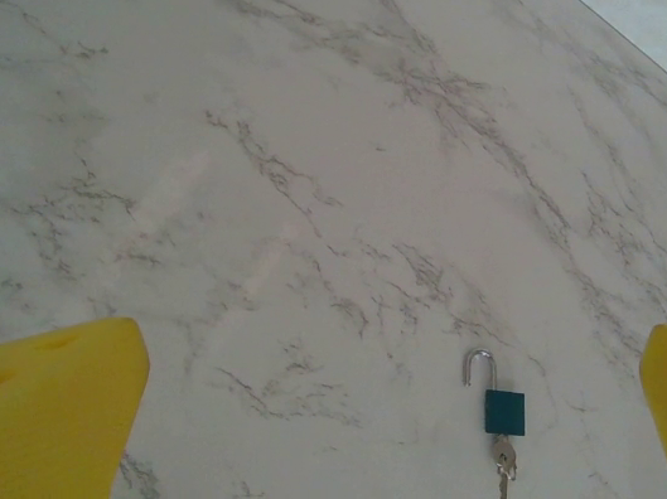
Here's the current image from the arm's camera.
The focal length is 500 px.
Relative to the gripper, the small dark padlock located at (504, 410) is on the right.
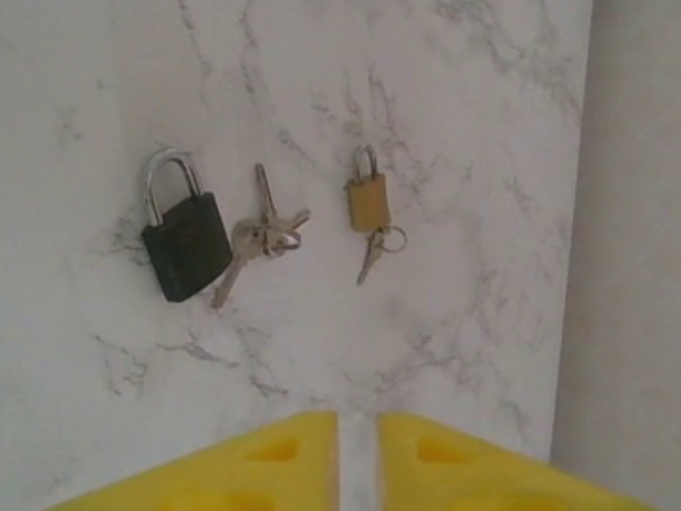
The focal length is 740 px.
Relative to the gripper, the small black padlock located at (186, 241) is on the left.
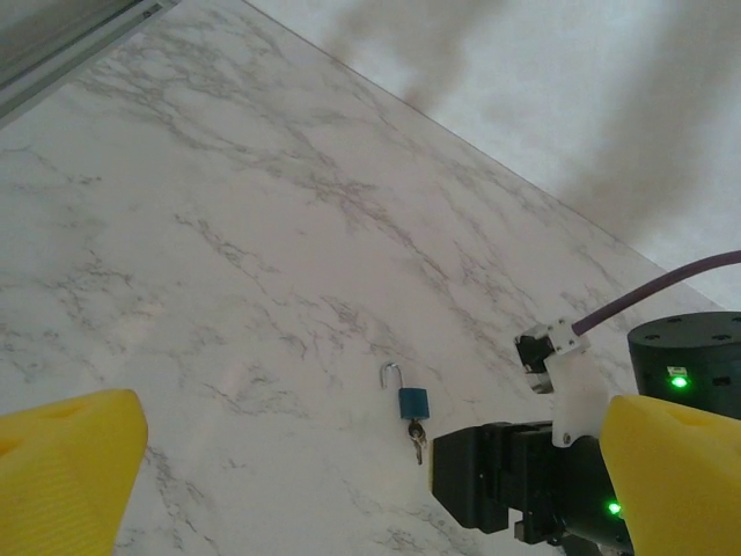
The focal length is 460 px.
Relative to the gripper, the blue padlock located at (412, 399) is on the right.
